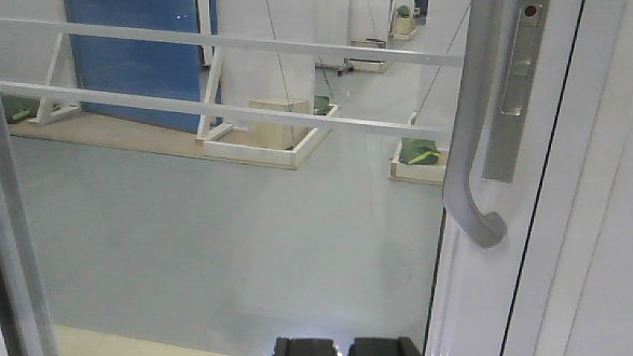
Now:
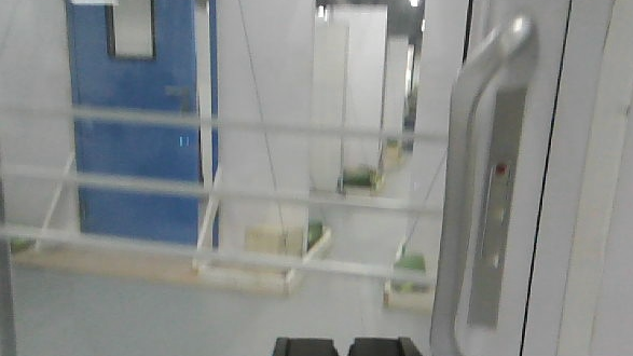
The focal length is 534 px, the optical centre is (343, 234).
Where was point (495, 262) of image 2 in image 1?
[516, 114]
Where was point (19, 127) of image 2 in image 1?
out of view
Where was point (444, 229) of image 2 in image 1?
[464, 76]
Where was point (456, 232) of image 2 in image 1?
[477, 79]
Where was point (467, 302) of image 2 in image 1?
[482, 160]
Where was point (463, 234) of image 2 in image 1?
[484, 82]
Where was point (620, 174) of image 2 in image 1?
out of view
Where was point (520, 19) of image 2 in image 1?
out of view
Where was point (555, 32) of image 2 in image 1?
out of view
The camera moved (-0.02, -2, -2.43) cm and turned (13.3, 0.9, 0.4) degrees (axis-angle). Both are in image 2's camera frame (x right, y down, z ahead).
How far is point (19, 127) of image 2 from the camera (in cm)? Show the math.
Same point in image 1: out of view, so can't triangulate
Estimated depth: about 60.4 cm
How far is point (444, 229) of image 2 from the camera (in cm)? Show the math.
Same point in image 1: (464, 76)
Lens distortion: small
With the camera's turn undone = (464, 76) rotated by (-13.3, -0.9, -0.4) degrees = (450, 204)
Disparity in y = 204 - 229 = -25 px
Pixels from centre = 204 - 234 = -30 px
Depth = (focal length * move down - pixels from centre * move ahead) / disparity = (534 * (-2) - (-30) * (-2.43)) / (-25) = (-1068 - 72.9) / (-25) = -1140.9 / (-25) = 45.6 cm
